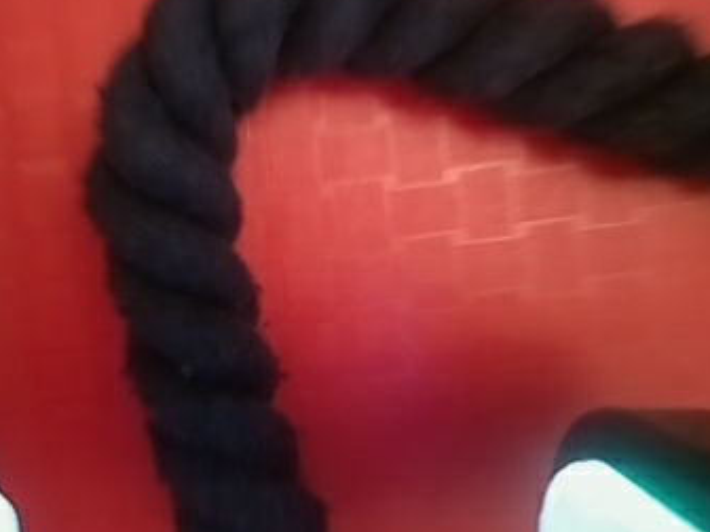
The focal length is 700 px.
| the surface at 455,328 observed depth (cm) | 9.8 |
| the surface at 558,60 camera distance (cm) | 8.1 |
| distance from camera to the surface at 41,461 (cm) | 9.1 |
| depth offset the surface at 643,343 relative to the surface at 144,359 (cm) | 2.5 |
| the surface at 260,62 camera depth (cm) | 7.7 |
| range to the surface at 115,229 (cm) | 7.6 |
